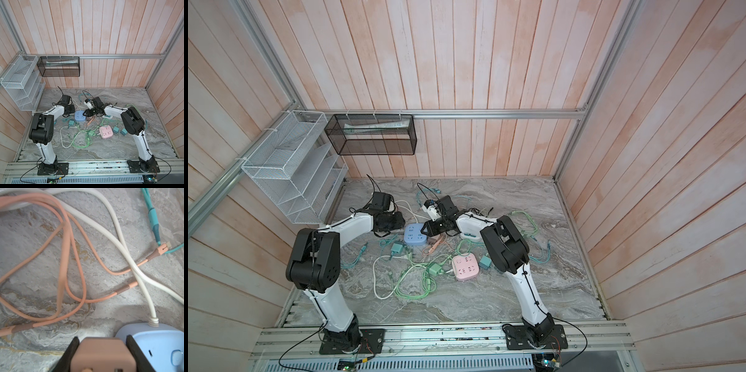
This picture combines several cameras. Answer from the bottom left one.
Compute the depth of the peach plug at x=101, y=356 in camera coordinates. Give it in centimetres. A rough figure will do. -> 6 cm
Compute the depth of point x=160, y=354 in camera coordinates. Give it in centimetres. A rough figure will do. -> 11 cm
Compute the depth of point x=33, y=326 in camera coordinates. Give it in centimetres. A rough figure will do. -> 12 cm
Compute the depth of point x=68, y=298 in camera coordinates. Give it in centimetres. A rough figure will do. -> 13 cm
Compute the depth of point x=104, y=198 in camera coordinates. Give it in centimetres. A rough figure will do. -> 14 cm
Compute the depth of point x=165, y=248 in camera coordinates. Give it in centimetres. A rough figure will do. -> 13 cm
